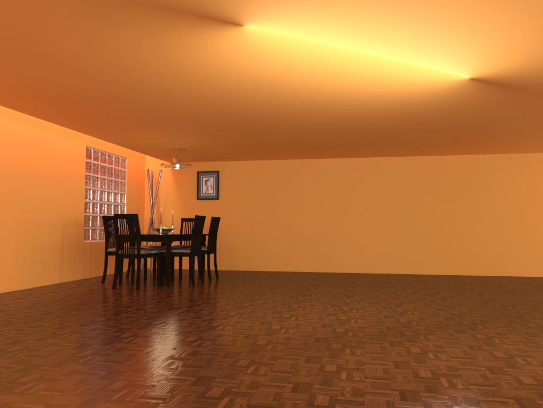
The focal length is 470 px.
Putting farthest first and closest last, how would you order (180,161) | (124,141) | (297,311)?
(180,161) > (124,141) > (297,311)

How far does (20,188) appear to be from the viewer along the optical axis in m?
4.94

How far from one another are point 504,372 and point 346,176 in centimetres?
509

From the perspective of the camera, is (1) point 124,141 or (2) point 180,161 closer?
(1) point 124,141

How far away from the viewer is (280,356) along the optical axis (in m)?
2.38

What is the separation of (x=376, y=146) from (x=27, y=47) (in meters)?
4.32

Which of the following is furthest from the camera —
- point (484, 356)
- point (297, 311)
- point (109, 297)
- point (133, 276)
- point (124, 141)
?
point (124, 141)

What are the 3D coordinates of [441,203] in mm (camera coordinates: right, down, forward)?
(2451, -4, 6782)

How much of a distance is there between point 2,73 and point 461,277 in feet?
19.0

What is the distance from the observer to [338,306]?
12.8 feet

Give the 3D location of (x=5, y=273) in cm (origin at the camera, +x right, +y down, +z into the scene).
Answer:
(-267, 69, 472)

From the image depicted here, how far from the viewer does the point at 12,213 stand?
4.83m

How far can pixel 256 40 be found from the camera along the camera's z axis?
2684 mm

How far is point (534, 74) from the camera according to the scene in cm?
324

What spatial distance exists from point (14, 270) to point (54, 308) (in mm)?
1423

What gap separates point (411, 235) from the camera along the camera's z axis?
22.4 ft

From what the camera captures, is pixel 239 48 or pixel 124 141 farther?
pixel 124 141

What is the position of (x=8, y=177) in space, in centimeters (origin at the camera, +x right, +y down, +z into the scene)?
(-267, -27, 477)

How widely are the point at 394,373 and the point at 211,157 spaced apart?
537cm

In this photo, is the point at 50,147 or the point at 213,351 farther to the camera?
the point at 50,147

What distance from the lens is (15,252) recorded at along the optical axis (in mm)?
4857

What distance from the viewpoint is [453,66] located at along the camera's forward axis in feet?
10.2

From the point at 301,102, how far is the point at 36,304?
2834 millimetres
